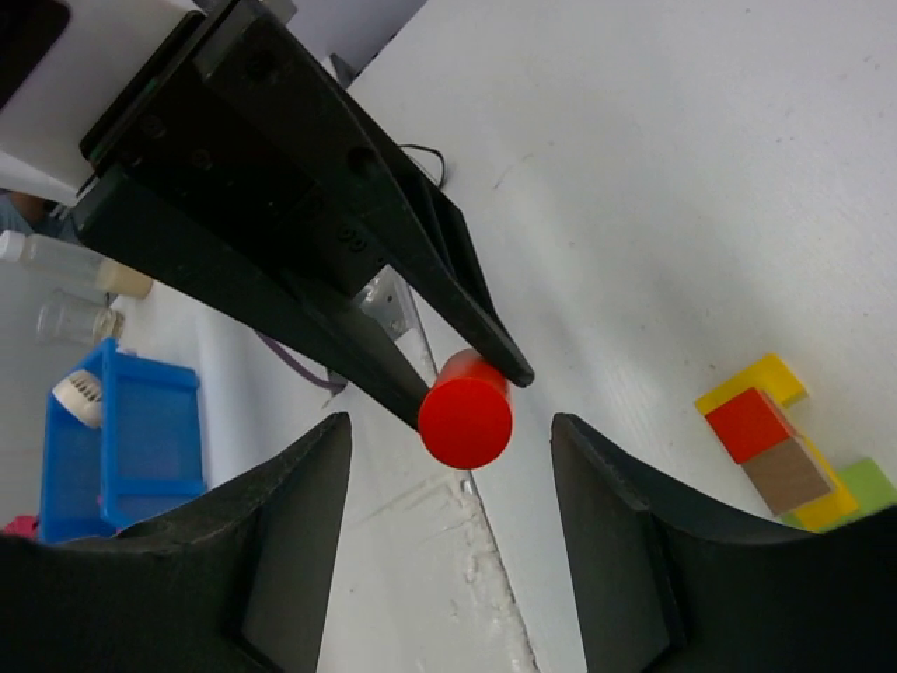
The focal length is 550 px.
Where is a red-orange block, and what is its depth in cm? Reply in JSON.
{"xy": [749, 424], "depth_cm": 23.3}
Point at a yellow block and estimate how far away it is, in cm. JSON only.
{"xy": [767, 375], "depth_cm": 28.6}
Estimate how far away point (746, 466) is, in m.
0.230
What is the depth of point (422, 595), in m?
0.410
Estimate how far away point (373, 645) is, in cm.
42.7
